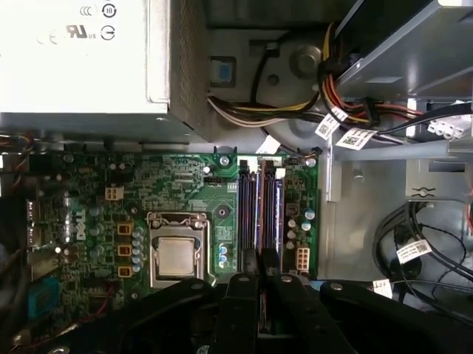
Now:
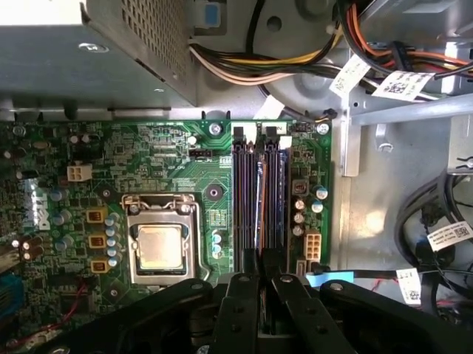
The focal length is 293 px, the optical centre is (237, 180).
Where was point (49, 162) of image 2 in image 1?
[90, 184]
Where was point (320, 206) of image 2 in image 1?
[308, 225]
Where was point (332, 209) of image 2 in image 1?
[319, 229]
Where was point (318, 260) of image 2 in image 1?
[307, 271]
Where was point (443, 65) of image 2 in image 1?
[405, 114]
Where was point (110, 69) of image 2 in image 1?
[163, 125]
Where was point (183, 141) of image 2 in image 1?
[198, 170]
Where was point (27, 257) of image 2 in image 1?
[66, 261]
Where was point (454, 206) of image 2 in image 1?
[418, 227]
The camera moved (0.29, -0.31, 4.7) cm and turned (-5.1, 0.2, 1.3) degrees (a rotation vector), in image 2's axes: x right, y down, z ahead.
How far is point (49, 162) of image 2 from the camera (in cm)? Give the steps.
Match in image 1: (90, 184)
Lens distortion: small
With the camera's turn undone = (90, 184) rotated by (5.1, -0.2, -1.3) degrees = (88, 161)
Disparity in x = 88 − 49 = 39 px
Pixels from centre = 88 − 237 = -149 px
Depth = (focal length × move right − pixels from centre × move ahead) / disparity = (293 × 0.29 − (-149) × 4.7) / 39 = (84.97 − (-700.3)) / 39 = 785.27 / 39 = 20.1 cm
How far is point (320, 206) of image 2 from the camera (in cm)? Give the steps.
Match in image 1: (308, 225)
Lens distortion: small
With the camera's turn undone = (308, 225) rotated by (5.1, -0.2, -1.3) degrees = (307, 197)
Disparity in x = 307 − 320 = -13 px
Pixels from centre = 307 − 237 = 70 px
Depth = (focal length × move right − pixels from centre × move ahead) / disparity = (293 × 0.29 − 70 × 4.7) / (-13) = (84.97 − 329) / (-13) = -244.03 / (-13) = 18.8 cm
